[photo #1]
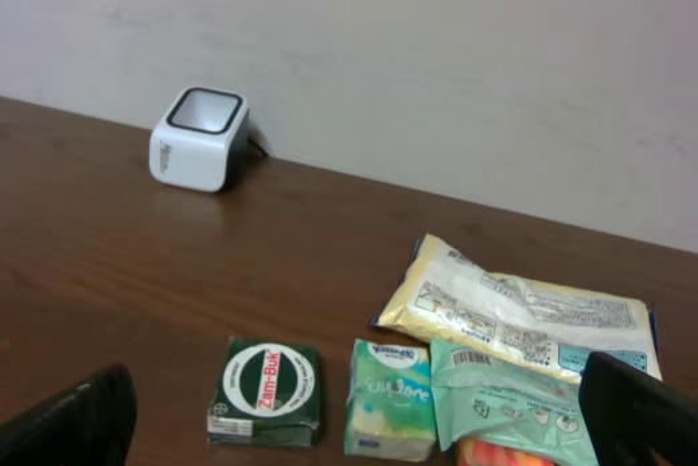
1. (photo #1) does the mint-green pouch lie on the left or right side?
right
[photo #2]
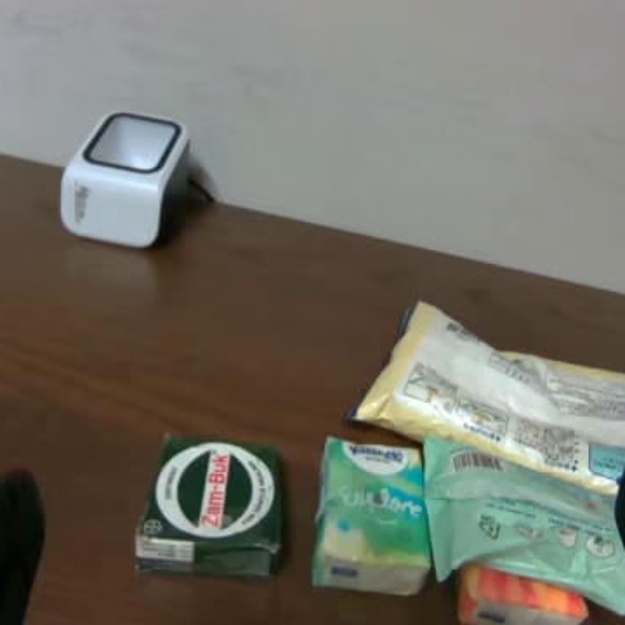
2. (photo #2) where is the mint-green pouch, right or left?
right
